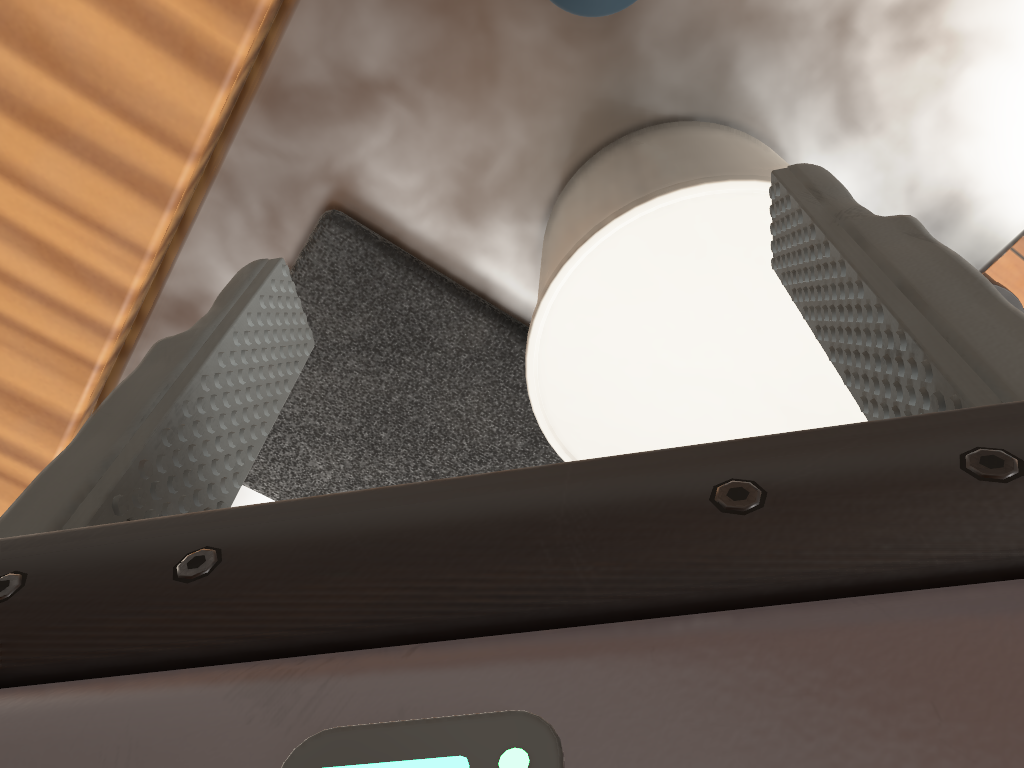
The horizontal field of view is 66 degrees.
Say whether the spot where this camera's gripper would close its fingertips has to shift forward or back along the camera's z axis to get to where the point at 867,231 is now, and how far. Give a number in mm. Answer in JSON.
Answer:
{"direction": "back", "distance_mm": 51}

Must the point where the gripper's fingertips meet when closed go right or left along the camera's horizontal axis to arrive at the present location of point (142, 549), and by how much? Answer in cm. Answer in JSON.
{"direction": "left", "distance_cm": 4.0}

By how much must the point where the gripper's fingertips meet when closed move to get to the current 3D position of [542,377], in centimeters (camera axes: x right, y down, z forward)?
(1.5, 2.4, 28.8)

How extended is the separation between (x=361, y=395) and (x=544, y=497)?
0.60 meters

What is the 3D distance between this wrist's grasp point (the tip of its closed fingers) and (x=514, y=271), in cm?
43.8

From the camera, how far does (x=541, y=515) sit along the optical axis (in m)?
0.07

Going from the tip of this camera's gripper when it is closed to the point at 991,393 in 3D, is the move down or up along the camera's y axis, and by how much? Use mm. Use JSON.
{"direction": "down", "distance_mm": 29}

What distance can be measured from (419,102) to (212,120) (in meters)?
0.14

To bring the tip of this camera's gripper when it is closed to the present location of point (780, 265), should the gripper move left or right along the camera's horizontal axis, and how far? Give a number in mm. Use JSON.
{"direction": "right", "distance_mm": 55}

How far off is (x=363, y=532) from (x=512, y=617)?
0.02m

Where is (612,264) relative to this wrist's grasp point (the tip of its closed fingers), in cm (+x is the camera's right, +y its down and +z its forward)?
(5.2, -3.7, 24.8)

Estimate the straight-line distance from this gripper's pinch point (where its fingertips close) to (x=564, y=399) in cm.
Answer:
29.9

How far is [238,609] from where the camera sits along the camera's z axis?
0.07 m

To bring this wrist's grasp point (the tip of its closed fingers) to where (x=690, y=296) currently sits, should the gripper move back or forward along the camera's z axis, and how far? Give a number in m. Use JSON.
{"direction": "forward", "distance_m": 0.257}

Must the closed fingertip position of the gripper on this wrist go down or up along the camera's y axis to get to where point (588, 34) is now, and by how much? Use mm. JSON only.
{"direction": "up", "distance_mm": 205}

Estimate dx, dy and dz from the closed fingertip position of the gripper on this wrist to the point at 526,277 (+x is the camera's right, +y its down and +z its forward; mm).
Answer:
(8, -56, 436)

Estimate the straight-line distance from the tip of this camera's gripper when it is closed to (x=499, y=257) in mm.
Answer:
434

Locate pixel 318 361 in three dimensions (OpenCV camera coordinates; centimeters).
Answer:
(-15.7, -1.8, 64.0)

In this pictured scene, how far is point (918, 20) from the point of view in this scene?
51.6 centimetres

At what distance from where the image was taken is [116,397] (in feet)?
0.44
